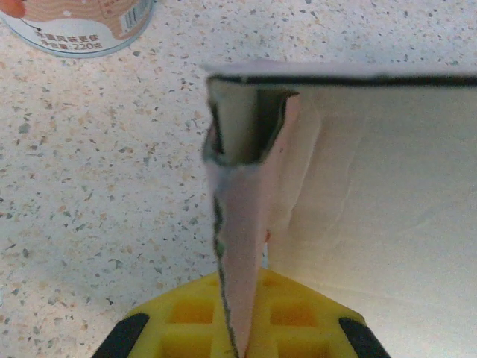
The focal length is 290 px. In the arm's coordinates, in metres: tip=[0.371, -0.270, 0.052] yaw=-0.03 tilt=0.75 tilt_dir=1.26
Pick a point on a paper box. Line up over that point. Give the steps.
Paper box: at (337, 208)
Spot straight below the gripper: (220, 275)
Offset right in the picture ≈ 0.029 m
Offset up in the picture ≈ 0.025 m
Picture right, in the arm's axes = (cos(yaw), sin(yaw)) = (cos(-0.03), sin(-0.03)) = (1.000, -0.030)
Picture up, in the arm's axes = (-sin(yaw), cos(yaw)) = (0.030, 1.000)
Move = offset right × picture right + offset up × picture up = 0.029 × (1.000, -0.030) + 0.025 × (0.030, 1.000) = (0.030, 0.024) m
Goal = tip + move = (0.371, -0.270) + (0.030, 0.024) = (0.401, -0.246) m
Distance to move = √(0.030² + 0.024²) = 0.038 m
Lined up already (within 0.02 m)? 0.038 ≥ 0.02, so no
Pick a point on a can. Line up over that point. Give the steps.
Can: at (80, 29)
Spot straight below the gripper: (220, 275)
Offset right in the picture ≈ -0.067 m
Offset up in the picture ≈ 0.102 m
Picture right, in the arm's axes = (cos(yaw), sin(yaw)) = (cos(-0.03), sin(-0.03)) = (1.000, -0.030)
Picture up, in the arm's axes = (-sin(yaw), cos(yaw)) = (0.030, 1.000)
Move = offset right × picture right + offset up × picture up = -0.067 × (1.000, -0.030) + 0.102 × (0.030, 1.000) = (-0.064, 0.104) m
Goal = tip + move = (0.371, -0.270) + (-0.064, 0.104) = (0.307, -0.166) m
Distance to move = √((-0.064)² + 0.104²) = 0.122 m
Lined up already (within 0.02 m)? 0.122 ≥ 0.02, so no
